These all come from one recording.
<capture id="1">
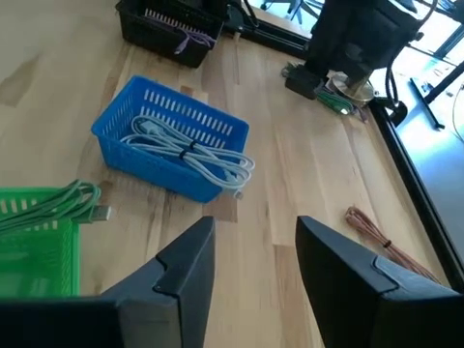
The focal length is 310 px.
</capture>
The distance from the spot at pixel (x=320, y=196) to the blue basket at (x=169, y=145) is 9.1 in.
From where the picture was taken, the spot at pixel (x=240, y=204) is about 15.4 in away.
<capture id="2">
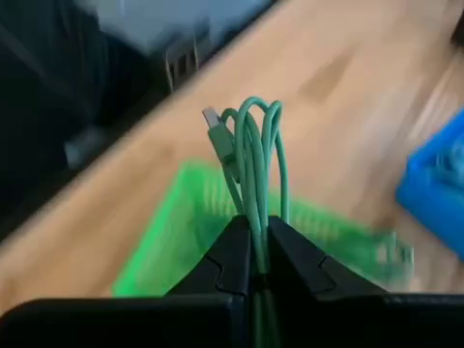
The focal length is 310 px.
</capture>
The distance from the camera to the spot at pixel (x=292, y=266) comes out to 2.7 in.
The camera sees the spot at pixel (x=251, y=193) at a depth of 3.9 in.
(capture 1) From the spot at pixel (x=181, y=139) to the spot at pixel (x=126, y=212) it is 4.3 in.
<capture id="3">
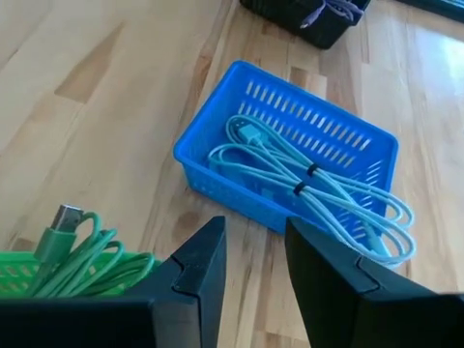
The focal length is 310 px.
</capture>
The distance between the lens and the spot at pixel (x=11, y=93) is 10.8 in.
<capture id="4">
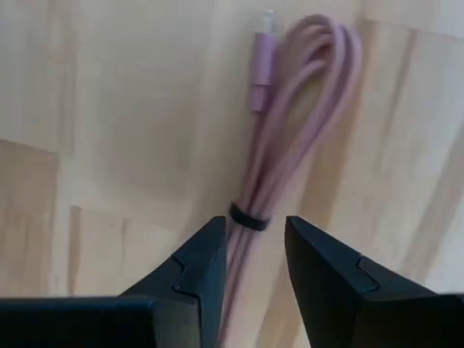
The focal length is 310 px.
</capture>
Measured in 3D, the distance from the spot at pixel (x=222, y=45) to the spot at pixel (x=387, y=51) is 2.1 in.
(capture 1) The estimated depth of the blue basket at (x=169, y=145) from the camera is 14.3 in.
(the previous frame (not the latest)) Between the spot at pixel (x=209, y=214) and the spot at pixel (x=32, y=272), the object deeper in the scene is the spot at pixel (x=209, y=214).
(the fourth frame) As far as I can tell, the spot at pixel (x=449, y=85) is 4.1 in from the camera.
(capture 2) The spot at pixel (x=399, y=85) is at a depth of 14.8 in.
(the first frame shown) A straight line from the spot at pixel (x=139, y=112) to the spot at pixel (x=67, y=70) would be 4.9 in long.
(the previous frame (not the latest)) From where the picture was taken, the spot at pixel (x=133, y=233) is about 9.4 in away.
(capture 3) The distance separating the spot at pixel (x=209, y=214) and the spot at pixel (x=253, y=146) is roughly 2.8 in.
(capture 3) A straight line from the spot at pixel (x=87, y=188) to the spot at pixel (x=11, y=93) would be 4.7 in long.
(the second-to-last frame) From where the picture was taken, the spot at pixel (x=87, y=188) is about 9.8 in away.
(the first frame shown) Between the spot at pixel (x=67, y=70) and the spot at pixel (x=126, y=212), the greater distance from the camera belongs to the spot at pixel (x=67, y=70).
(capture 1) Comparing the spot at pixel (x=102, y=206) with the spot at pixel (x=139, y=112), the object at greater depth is the spot at pixel (x=139, y=112).
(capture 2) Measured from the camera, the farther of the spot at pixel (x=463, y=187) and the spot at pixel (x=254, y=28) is the spot at pixel (x=254, y=28).
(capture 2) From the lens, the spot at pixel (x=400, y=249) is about 7.7 in away.
